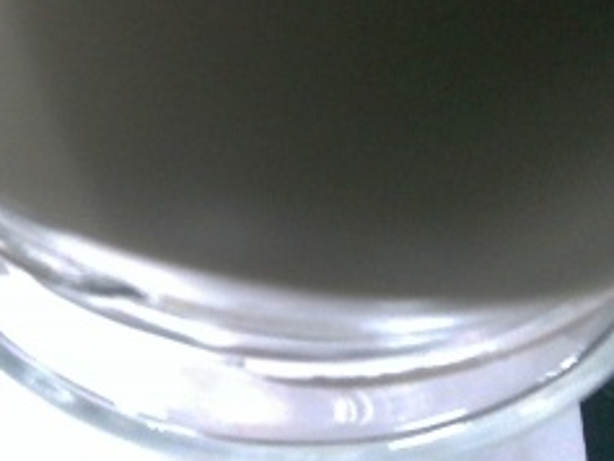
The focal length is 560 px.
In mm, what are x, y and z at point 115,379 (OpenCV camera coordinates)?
(-25, 20, 72)

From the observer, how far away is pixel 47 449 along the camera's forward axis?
0.168m

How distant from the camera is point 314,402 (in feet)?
0.243

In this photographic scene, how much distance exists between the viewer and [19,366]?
0.072 meters

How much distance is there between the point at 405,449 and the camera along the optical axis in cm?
7.7

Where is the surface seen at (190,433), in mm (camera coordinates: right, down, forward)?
(-15, 26, 73)

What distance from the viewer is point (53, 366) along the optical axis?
72mm

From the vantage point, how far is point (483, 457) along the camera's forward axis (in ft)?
0.653

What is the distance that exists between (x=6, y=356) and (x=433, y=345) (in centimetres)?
5.7

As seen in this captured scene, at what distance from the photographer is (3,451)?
165mm

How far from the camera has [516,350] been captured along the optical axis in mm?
80

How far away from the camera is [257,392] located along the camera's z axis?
7.3 cm

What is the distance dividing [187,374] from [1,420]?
5.27 inches

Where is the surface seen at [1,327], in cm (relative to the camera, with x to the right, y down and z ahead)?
(-4.2, 1.4, 7.2)
